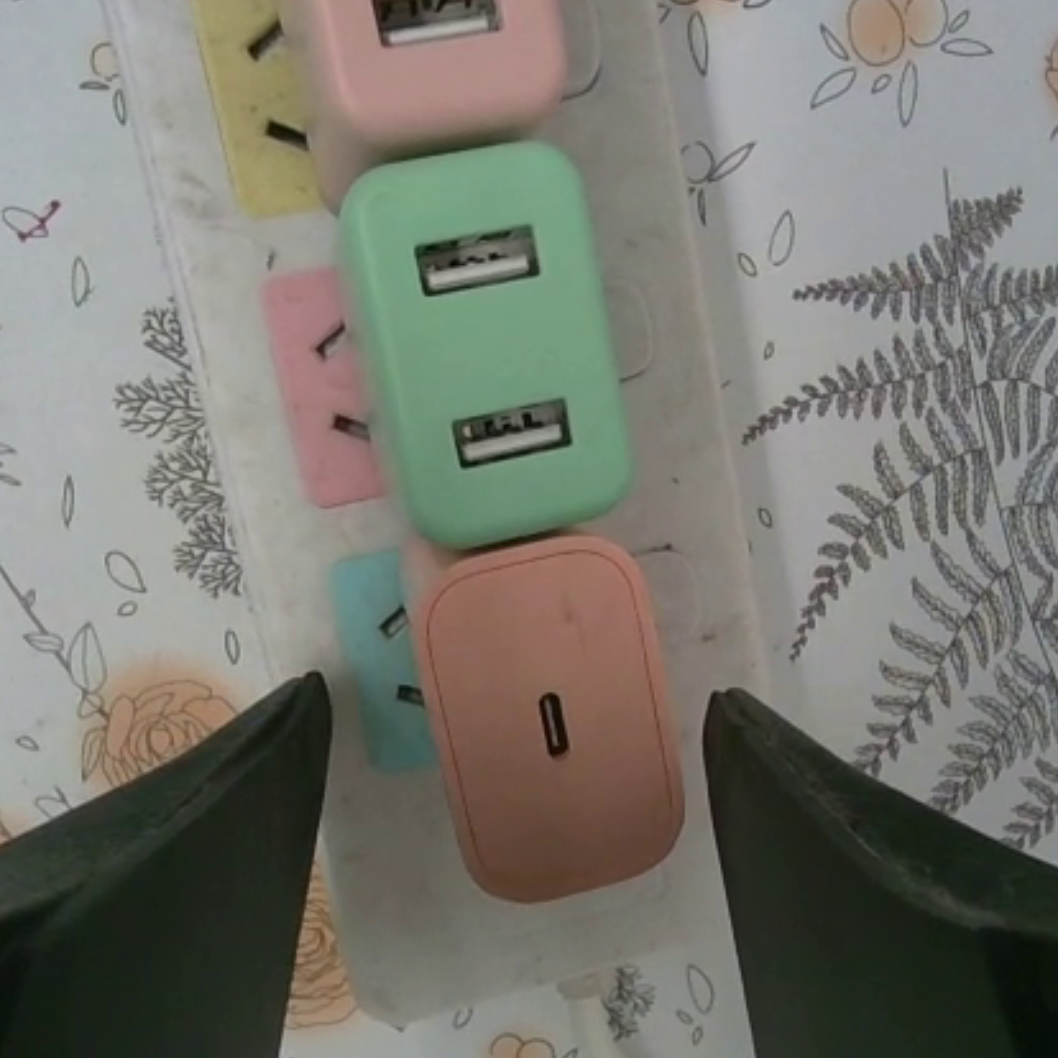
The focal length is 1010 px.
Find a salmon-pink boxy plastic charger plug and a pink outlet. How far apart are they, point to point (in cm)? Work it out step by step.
Salmon-pink boxy plastic charger plug: at (535, 635), depth ≈ 11.2 cm
Pink outlet: at (313, 359), depth ≈ 14.5 cm
Gap in the image plane ≈ 5.0 cm
Depth gap = 14.5 - 11.2 = 3.3 cm
Total distance = sqrt(gap in the image plane^2 + depth gap^2) = sqrt(5.0^2 + 3.3^2) = 6.0 cm
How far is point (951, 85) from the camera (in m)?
0.186
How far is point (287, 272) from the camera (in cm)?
14.3
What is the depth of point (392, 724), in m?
0.154
